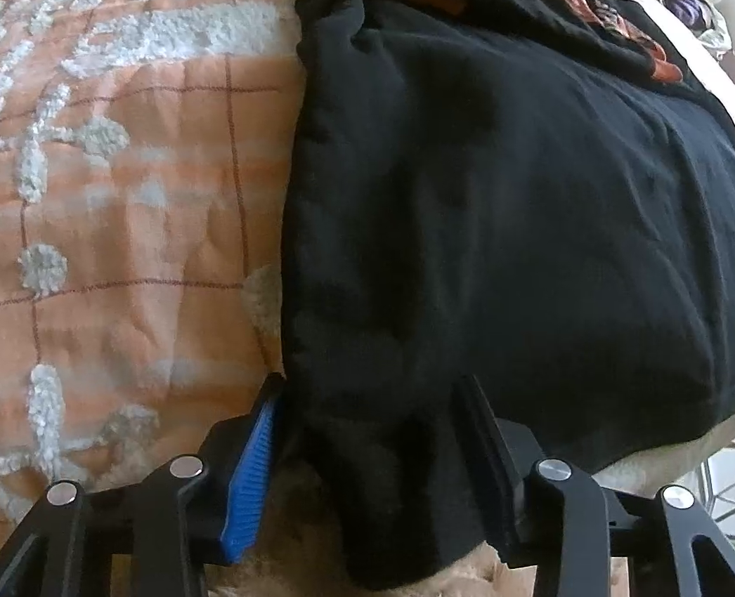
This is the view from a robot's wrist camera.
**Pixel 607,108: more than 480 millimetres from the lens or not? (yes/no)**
No.

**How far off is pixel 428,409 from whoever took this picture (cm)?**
11.6

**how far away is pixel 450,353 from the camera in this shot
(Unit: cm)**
12.5

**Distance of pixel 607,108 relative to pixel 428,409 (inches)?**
7.9

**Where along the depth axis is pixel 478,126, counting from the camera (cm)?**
15.1

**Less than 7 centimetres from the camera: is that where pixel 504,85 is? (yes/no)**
No.

